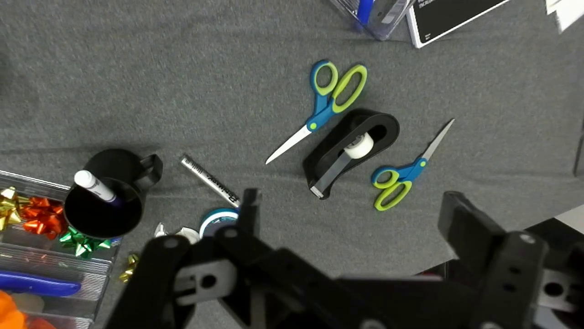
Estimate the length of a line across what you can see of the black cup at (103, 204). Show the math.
Physical size ≈ 11.9 cm
Edge pixels: (88, 236), (130, 151)
Size in the image = √((130 - 88)² + (236 - 151)²) = 95 px
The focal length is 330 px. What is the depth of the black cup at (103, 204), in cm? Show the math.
Depth = focal length · physical size / size in the image = 330 · 11.9 / 95 = 41.3 cm
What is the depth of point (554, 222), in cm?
102.8
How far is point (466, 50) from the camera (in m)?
0.542
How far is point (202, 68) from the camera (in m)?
0.447
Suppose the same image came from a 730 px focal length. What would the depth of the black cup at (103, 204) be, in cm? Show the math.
Depth = focal length · physical size / size in the image = 730 · 11.9 / 95 = 91.4 cm
